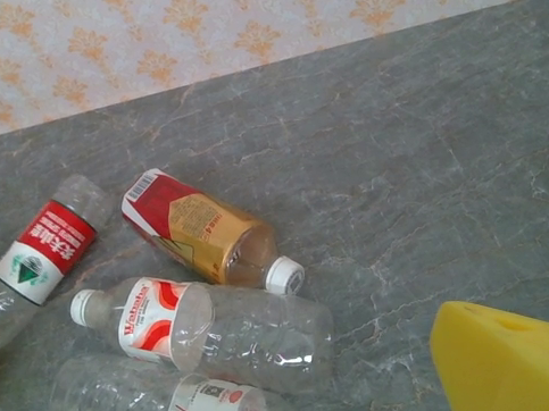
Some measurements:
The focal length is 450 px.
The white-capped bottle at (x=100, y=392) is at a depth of thirty-two centimetres.
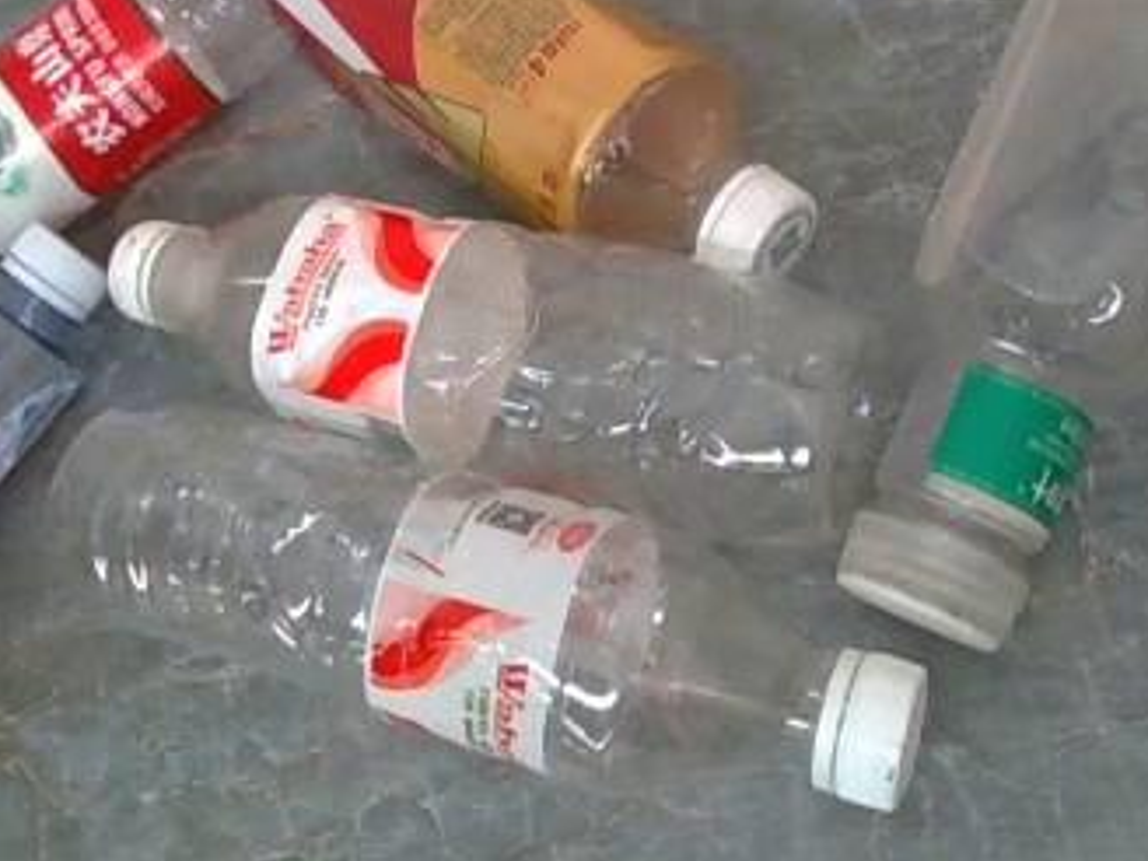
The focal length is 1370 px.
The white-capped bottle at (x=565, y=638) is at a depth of thirty centimetres.
